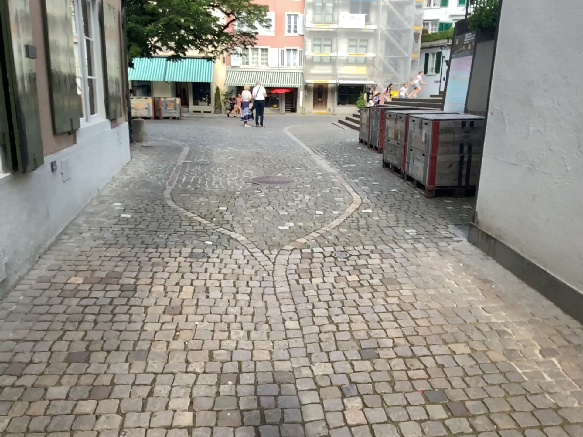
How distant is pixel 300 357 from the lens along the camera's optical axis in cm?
257

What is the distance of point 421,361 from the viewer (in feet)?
8.23

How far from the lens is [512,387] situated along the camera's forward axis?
91.1 inches

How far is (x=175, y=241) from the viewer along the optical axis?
4207 millimetres

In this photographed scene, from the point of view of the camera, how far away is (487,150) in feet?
12.7

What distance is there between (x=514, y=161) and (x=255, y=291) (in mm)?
2127

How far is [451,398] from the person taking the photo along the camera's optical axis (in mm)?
2230

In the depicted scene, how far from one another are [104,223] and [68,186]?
0.46 m

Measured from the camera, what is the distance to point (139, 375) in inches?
92.4

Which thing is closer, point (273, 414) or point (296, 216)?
point (273, 414)

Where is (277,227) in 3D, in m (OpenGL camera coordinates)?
(-0.08, -0.09, -4.66)

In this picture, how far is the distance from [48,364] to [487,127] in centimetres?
352

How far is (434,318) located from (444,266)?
0.87m

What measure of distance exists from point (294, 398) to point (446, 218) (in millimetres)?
3162

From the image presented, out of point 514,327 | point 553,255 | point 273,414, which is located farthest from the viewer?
point 553,255

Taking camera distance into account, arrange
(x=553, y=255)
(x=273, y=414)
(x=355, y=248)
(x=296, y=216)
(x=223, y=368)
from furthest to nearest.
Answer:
(x=296, y=216) > (x=355, y=248) > (x=553, y=255) > (x=223, y=368) > (x=273, y=414)

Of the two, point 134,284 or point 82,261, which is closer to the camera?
point 134,284

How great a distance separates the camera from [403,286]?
11.1 ft

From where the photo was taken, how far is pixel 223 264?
3.80 m

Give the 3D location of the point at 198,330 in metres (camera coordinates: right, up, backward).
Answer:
(-0.51, -0.65, -2.80)

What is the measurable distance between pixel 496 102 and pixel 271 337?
2553 mm

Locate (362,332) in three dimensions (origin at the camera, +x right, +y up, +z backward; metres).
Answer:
(0.44, -0.66, -2.81)

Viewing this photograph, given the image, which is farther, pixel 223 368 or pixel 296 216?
pixel 296 216
